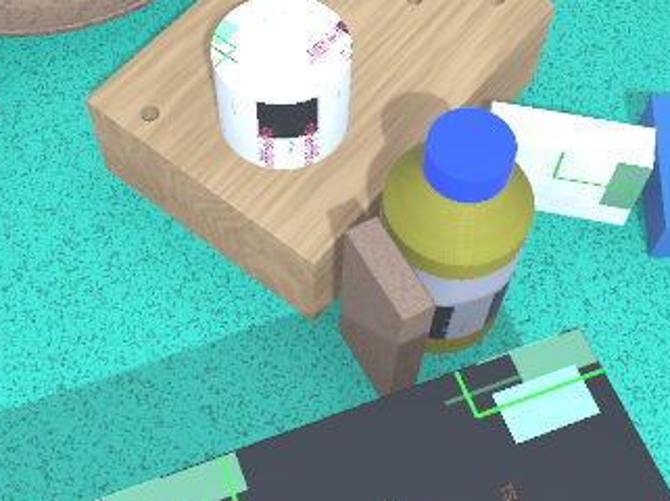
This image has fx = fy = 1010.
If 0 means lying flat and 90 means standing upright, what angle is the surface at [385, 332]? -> 90 deg
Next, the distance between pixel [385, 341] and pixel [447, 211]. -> 5.4 centimetres
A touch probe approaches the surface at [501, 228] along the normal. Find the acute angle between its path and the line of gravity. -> 57 deg
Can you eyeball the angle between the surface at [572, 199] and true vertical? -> 0 deg
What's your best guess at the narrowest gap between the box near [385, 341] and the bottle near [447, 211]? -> 0.4 centimetres
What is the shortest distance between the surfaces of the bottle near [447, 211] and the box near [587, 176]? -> 2.4 centimetres
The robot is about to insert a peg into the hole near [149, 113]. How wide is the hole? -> 0.8 centimetres
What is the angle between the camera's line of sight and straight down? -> 29 deg
